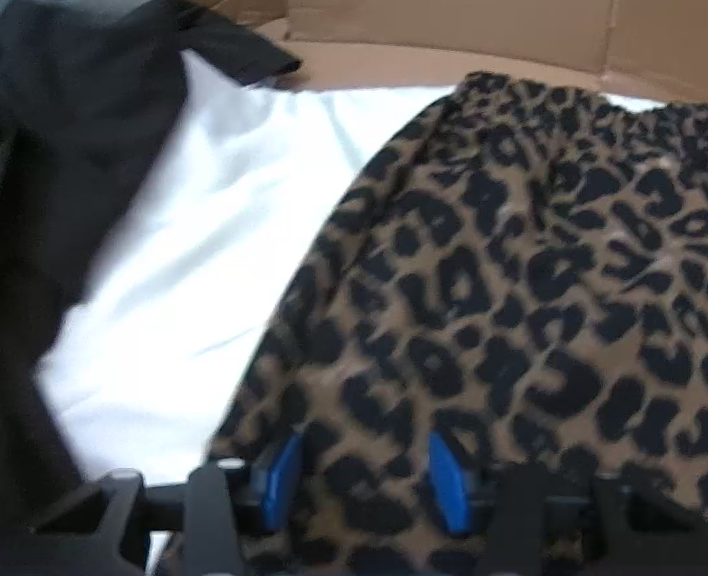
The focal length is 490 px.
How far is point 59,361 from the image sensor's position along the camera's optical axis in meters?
0.180

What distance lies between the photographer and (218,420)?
0.540 ft

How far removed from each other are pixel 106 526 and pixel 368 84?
1.142 feet

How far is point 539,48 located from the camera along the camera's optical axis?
0.384 metres

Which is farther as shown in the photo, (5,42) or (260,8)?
(260,8)

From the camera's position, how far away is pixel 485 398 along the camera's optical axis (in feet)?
0.558

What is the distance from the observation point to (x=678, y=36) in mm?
304

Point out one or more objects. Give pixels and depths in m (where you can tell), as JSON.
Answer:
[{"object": "white sheet", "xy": [233, 206], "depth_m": 0.224}, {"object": "leopard skirt", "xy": [597, 292]}]

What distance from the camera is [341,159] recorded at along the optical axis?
24.9 centimetres

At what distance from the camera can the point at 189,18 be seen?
14.30 inches

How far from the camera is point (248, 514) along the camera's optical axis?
0.092 metres

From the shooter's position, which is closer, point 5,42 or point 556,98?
point 5,42

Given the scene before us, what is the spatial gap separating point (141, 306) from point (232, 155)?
4.02 inches

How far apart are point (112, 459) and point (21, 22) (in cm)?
24.1

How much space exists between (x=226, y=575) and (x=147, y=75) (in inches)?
9.72

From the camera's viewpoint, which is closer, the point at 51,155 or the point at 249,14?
the point at 51,155

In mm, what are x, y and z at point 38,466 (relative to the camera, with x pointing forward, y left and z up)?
(146, 118, -64)

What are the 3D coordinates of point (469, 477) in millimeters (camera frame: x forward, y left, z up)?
(100, -25, -41)
